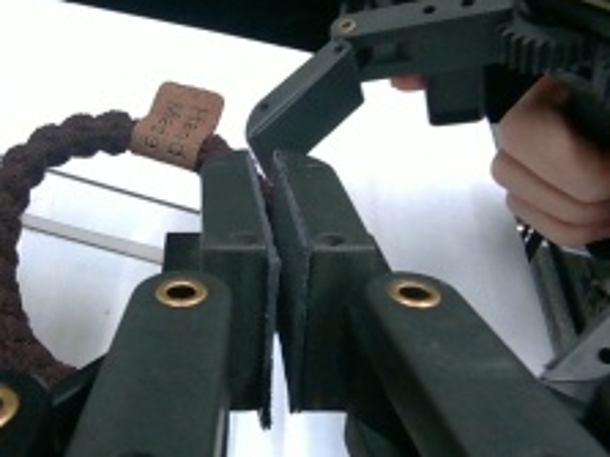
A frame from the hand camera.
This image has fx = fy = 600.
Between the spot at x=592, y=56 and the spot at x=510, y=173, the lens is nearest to the spot at x=592, y=56.
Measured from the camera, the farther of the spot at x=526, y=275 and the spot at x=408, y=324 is the spot at x=526, y=275.
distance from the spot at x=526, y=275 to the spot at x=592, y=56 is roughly 14 centimetres
